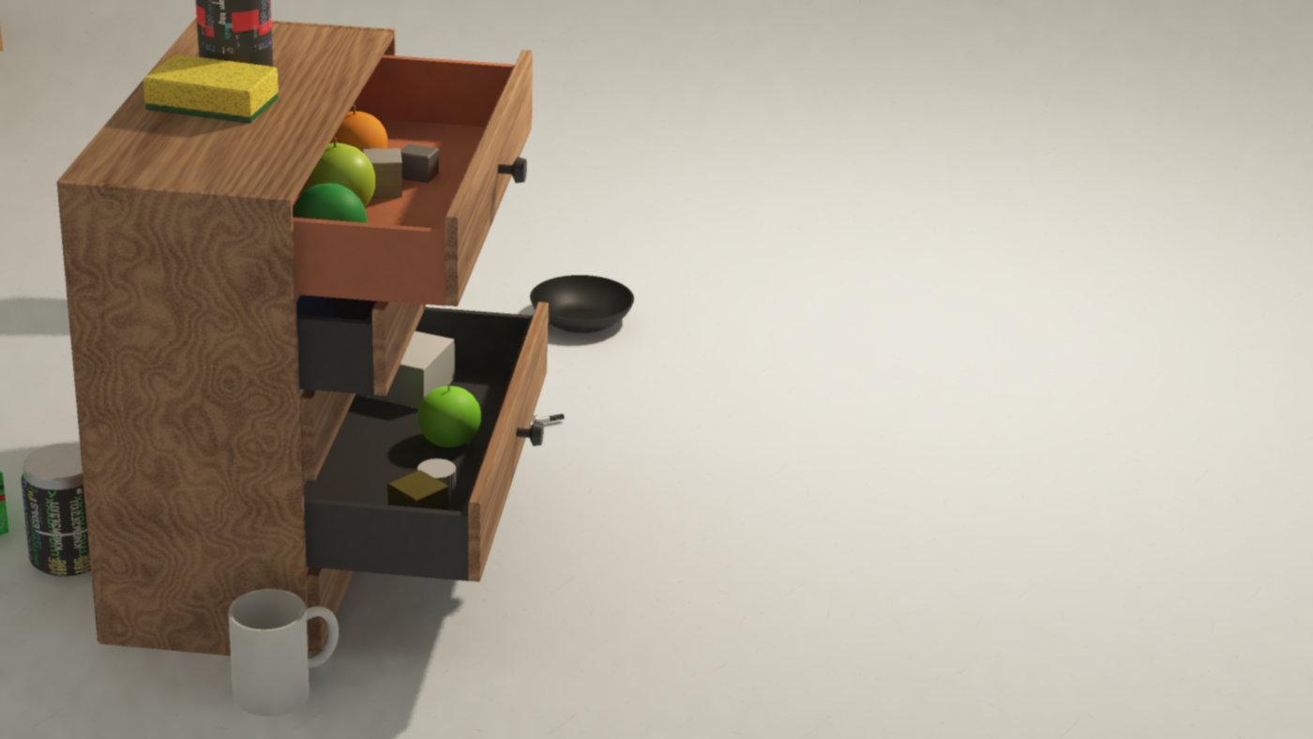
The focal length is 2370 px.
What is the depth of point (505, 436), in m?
2.474
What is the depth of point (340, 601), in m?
2.512
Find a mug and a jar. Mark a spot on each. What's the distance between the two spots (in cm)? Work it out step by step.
Mug: at (274, 650), depth ~ 231.3 cm
Jar: at (55, 510), depth ~ 251.1 cm
Gap in the image plane ~ 29.2 cm
Depth gap = 251.1 - 231.3 = 19.8 cm
Straight-line distance = sqrt(gap in the image plane**2 + depth gap**2) = sqrt(29.2**2 + 19.8**2) = 35.3 cm
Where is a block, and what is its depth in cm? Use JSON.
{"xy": [419, 162], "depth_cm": 247.7}
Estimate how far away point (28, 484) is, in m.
2.517
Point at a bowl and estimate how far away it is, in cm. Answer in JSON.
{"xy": [583, 302], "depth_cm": 317.9}
